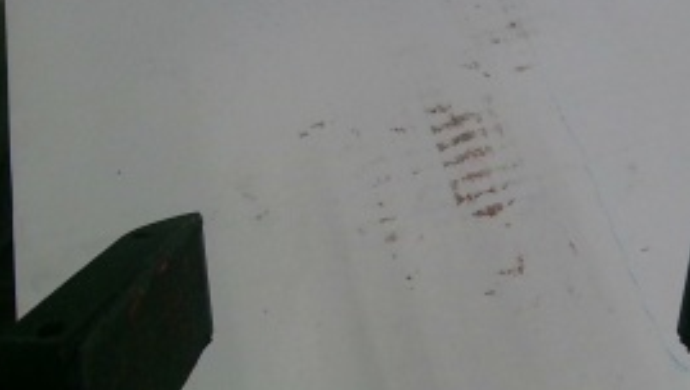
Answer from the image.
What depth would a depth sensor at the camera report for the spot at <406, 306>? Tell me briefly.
The depth is 27.5 cm.
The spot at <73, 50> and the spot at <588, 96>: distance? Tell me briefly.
Around 30.3 cm.
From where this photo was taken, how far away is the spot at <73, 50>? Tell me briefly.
Estimated at 33.8 cm.
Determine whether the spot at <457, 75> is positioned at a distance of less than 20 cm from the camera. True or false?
False
